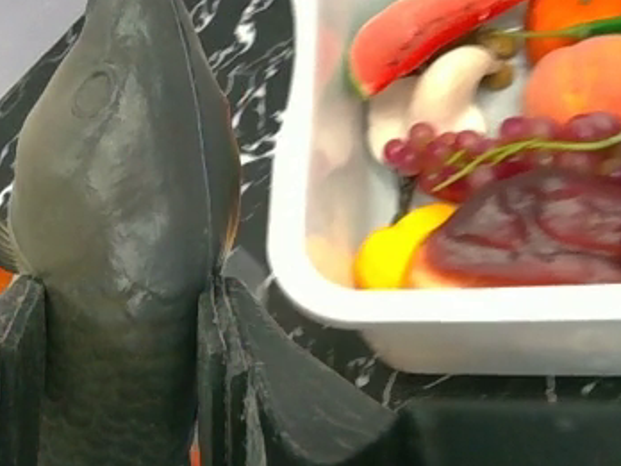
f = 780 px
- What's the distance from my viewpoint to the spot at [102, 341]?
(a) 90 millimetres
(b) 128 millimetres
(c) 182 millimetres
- b
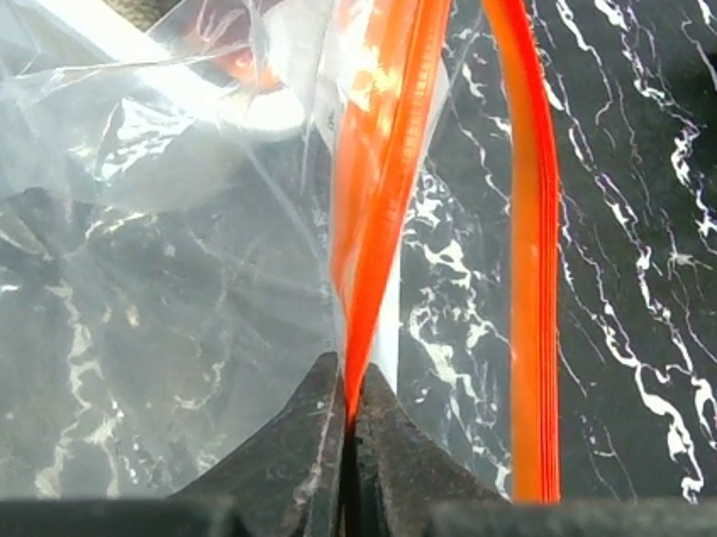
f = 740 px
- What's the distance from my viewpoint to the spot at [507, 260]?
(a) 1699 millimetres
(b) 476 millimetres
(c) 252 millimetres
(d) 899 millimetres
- b
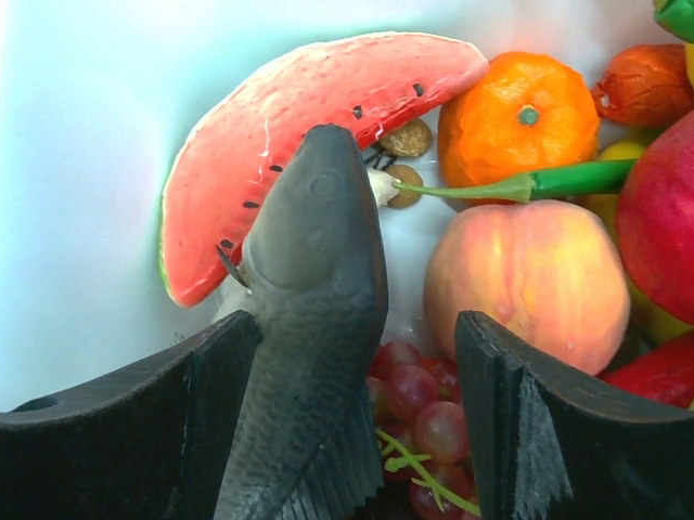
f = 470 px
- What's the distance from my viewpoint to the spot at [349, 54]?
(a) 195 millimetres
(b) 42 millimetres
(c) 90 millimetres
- a
